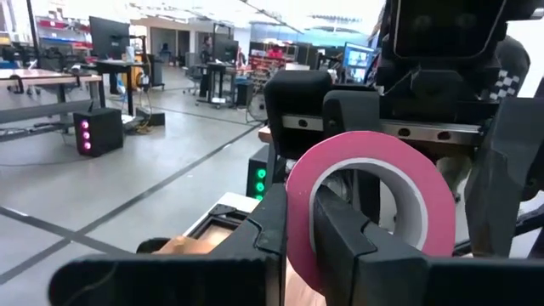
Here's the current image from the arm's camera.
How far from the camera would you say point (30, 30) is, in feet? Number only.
12

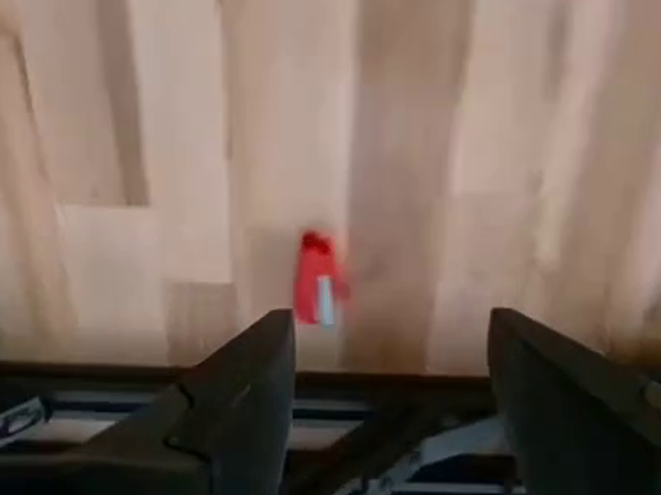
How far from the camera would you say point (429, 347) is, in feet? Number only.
1

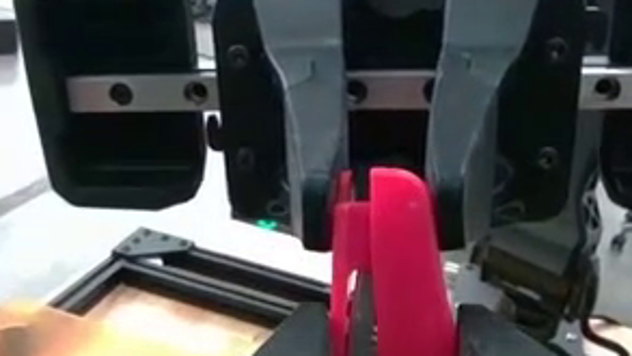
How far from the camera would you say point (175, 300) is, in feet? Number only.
2

